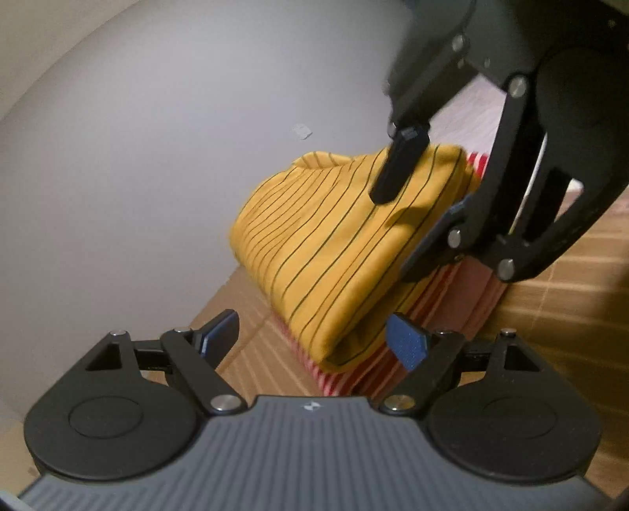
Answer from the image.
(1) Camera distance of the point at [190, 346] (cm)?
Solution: 9
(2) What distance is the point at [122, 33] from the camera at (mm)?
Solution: 1185
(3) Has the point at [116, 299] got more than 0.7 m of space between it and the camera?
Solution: yes
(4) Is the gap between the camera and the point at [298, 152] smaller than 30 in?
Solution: no
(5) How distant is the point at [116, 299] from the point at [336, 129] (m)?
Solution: 1.62
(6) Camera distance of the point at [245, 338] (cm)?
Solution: 68
